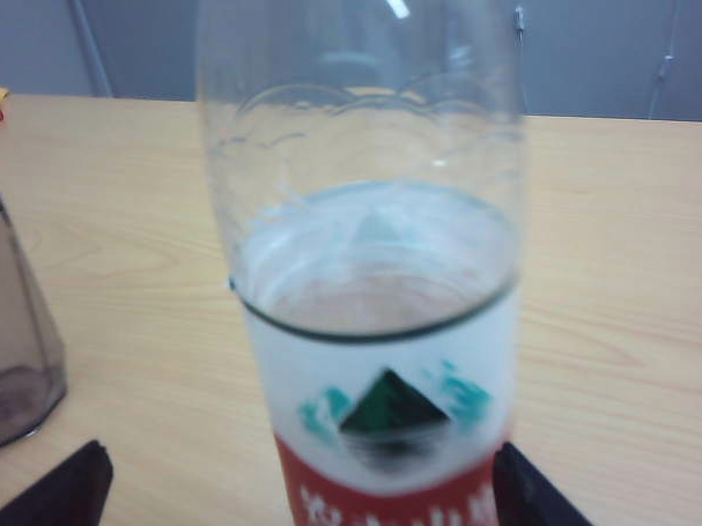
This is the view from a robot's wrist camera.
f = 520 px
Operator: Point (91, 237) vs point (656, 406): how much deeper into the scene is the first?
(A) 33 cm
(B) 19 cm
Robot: B
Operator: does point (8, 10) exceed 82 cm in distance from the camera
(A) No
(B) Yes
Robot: B
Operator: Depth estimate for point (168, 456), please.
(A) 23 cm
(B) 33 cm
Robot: A
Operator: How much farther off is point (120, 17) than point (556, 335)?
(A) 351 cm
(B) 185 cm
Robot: B
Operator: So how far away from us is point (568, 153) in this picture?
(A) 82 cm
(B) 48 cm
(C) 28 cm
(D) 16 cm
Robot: B
